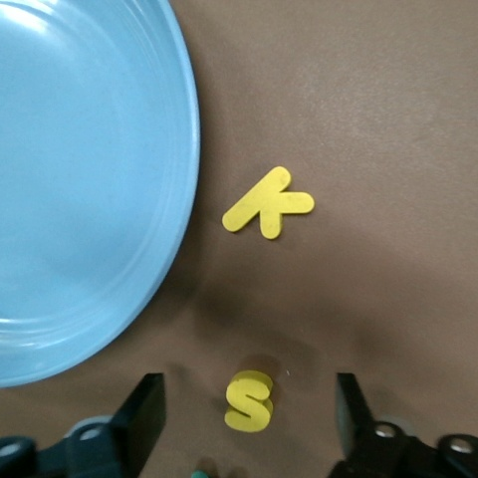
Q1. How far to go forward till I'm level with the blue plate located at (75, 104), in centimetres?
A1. About 0.6 centimetres.

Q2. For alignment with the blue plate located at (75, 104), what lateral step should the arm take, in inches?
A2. Approximately 2.9 inches left.

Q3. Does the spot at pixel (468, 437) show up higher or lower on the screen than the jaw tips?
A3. In the photo, the spot at pixel (468, 437) appears lower than the jaw tips.

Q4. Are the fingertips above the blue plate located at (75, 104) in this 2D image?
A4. No.

